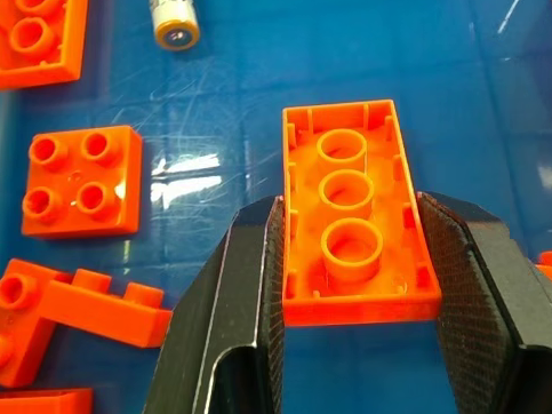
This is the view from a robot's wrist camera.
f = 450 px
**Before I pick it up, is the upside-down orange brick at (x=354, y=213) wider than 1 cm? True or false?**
True

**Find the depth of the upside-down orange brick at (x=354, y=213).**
About 9.6 cm

